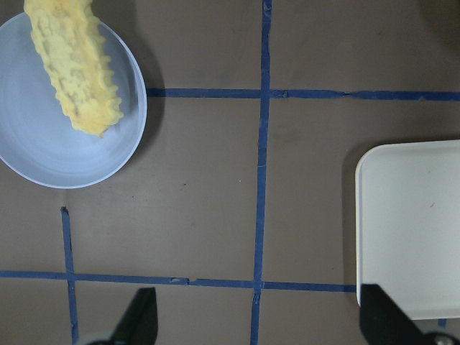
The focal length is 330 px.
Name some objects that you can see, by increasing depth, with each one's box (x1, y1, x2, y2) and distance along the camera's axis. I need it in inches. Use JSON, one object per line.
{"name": "yellow wavy-edged food", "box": [24, 0, 123, 137], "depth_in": 12.7}
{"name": "white plastic tray", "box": [356, 140, 460, 319], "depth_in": 15.6}

